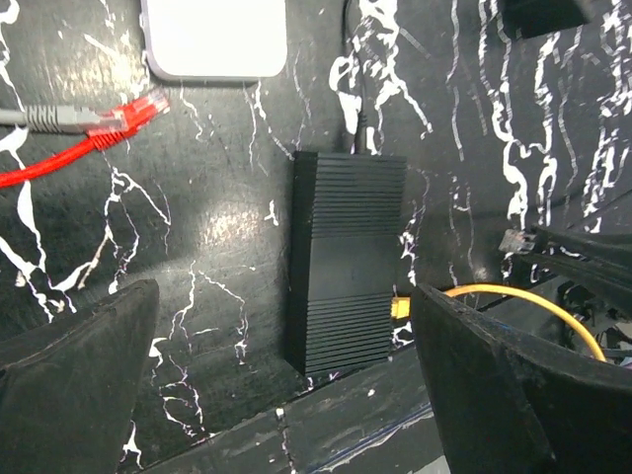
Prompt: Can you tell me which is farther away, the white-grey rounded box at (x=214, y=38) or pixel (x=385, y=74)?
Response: pixel (x=385, y=74)

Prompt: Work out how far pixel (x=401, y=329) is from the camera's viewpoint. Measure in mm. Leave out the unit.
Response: 336

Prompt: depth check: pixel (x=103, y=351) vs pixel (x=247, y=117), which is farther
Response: pixel (x=247, y=117)

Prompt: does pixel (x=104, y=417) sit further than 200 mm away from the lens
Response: No.

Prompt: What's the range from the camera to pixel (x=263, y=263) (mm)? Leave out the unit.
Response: 268

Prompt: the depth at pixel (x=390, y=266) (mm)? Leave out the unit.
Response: 285

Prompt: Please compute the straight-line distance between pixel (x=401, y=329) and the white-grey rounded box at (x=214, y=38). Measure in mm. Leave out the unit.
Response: 242

